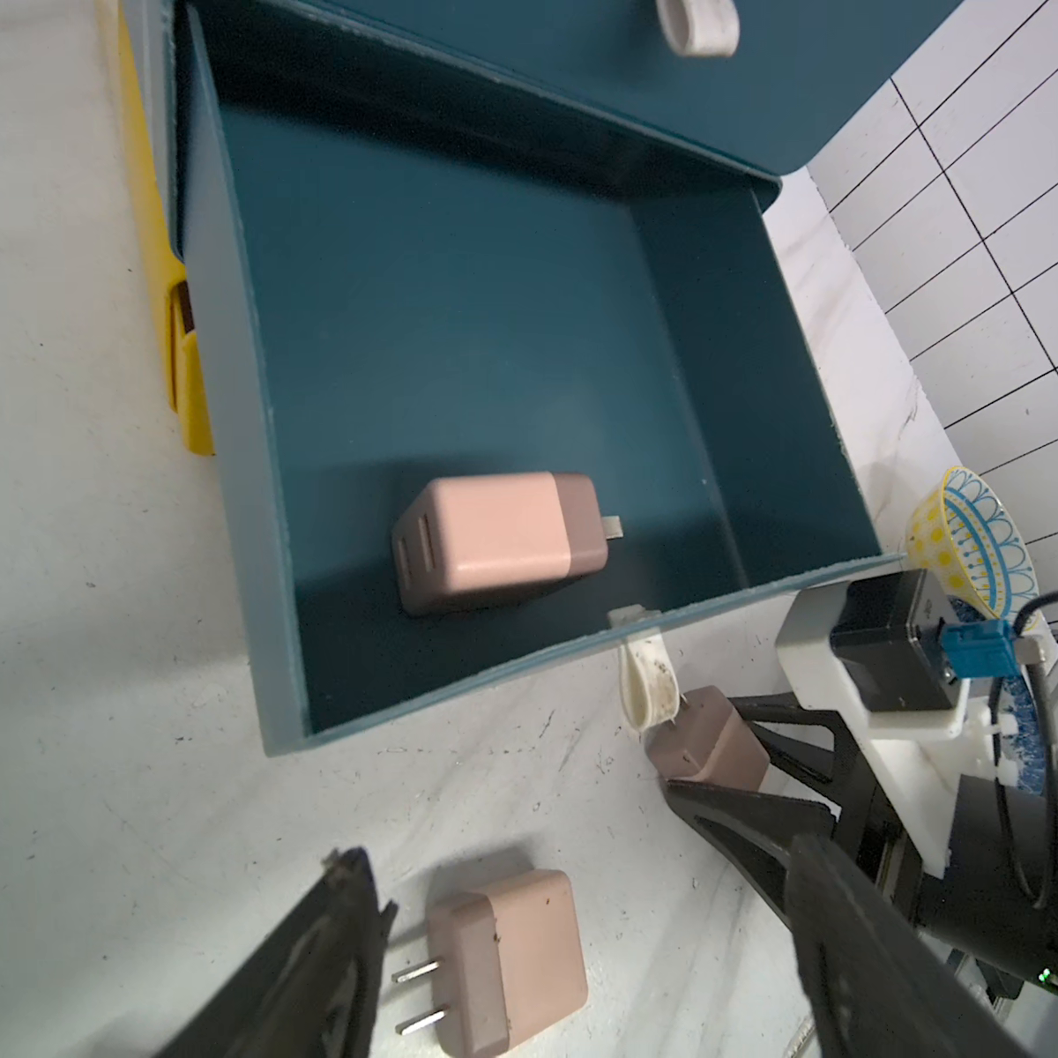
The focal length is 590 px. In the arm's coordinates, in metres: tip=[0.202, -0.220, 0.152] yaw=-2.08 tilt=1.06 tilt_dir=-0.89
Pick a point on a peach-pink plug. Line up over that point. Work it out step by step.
Peach-pink plug: pixel (495, 541)
Going straight down, the gripper lands at: (340, 861)
Gap right in the picture ≈ -0.008 m (measured in the arm's xy plane; from this camera angle, the point appears right of the landing spot)
Gap up in the picture ≈ 0.058 m
Picture right, in the arm's axes = (cos(yaw), sin(yaw)) = (cos(-2.08), sin(-2.08)) = (-0.487, -0.873)
Picture up, in the arm's axes = (-sin(yaw), cos(yaw)) = (0.873, -0.487)
Move = gap right × picture right + gap up × picture up = -0.008 × (-0.487, -0.873) + 0.058 × (0.873, -0.487) = (0.055, -0.021) m
New position = tip + move = (0.202, -0.220) + (0.055, -0.021) = (0.257, -0.241) m
Length of the move = √(0.055² + (-0.021)²) = 0.059 m
Lined up before the move (within 0.02 m)? 0.059 ≥ 0.02, so no
